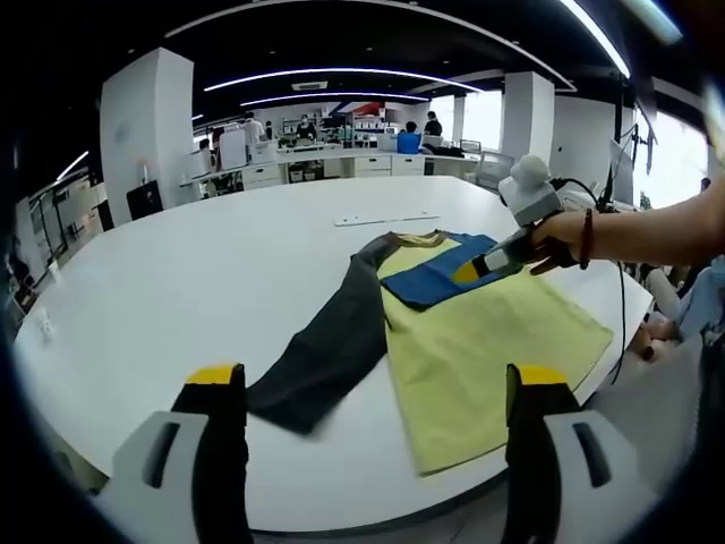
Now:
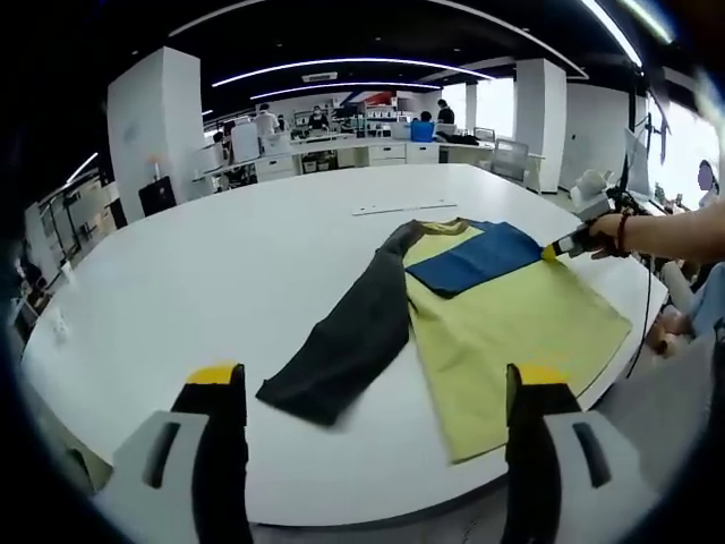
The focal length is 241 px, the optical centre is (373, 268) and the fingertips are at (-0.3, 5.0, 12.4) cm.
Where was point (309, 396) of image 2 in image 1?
[290, 404]
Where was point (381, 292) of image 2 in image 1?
[359, 303]
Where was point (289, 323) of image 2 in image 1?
[270, 332]
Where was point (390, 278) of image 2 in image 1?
[367, 289]
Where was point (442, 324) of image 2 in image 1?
[412, 337]
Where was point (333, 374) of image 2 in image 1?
[312, 383]
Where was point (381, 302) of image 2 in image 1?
[359, 311]
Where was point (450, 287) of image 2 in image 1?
[422, 300]
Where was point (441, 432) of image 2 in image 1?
[410, 444]
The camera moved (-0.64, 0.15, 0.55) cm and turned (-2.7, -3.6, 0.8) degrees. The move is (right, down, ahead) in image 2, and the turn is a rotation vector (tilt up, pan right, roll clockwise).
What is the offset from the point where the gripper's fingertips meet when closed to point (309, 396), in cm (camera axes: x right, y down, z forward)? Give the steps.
Match in image 1: (290, 404)
Lens distortion: too large to triangulate
Estimated depth ~ 20.5 cm
Right of the camera ~ -6.2 cm
Down from the camera ~ 12.5 cm
Offset = (right, down, depth) - fingertips = (-6.2, 12.5, 20.5) - (-0.3, 5.0, 12.4) = (-5.9, 7.5, 8.1) cm
Would closing now pinch that exact spot? no
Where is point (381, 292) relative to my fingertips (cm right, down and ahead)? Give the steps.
Match in image 1: (359, 303)
Lens distortion: small
Corrected for the turn = (359, 303) rotated by (2.7, 3.6, -0.8) degrees = (375, 292)
Shift in x = 375 - 381 = -6 px, too small to triangulate
Estimated depth ~ 32.4 cm
Right of the camera = (x - centre x) * depth / focal length = (381 - 373) * 32.4 / 241 = 1.1 cm
Down from the camera = (y - centre y) * depth / focal length = (292 - 268) * 32.4 / 241 = 3.2 cm
Offset = (right, down, depth) - fingertips = (1.1, 3.2, 32.4) - (-0.3, 5.0, 12.4) = (1.4, -1.8, 20.0) cm
Would closing now pinch that exact spot? no
